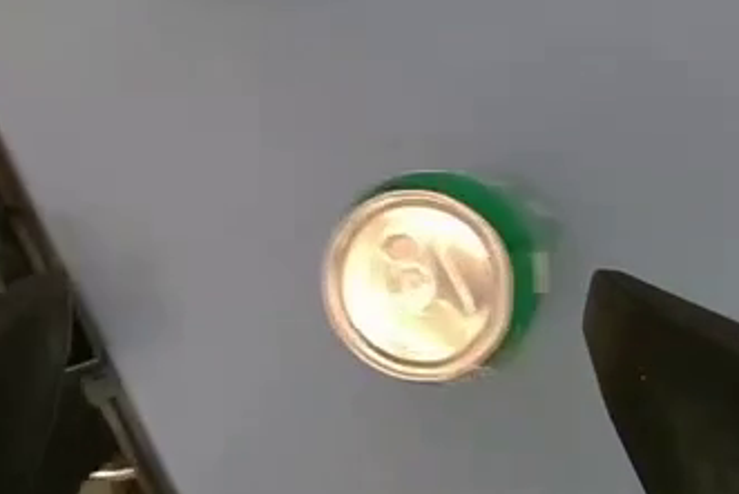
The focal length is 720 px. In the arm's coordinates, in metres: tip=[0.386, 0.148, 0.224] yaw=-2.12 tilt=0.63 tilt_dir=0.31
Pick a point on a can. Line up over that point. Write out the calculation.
Can: at (434, 262)
Spot straight below the gripper: (473, 264)
Gap right in the image ≈ -0.011 m
Gap up in the image ≈ 0.000 m
Image right, in the arm's axes = (cos(yaw), sin(yaw)) = (cos(-2.12), sin(-2.12)) = (-0.522, -0.853)
Image up, in the arm's axes = (-sin(yaw), cos(yaw)) = (0.853, -0.522)
Move = gap right * image right + gap up * image up = -0.011 * (-0.522, -0.853) + 0.000 * (0.853, -0.522) = (0.006, 0.009) m
Goal = tip + move = (0.386, 0.148) + (0.006, 0.009) = (0.392, 0.157) m
Length of the move = sqrt(0.006^2 + 0.009^2) = 0.011 m
Lined up before the move (within 0.02 m)? 0.011 < 0.02, so yes
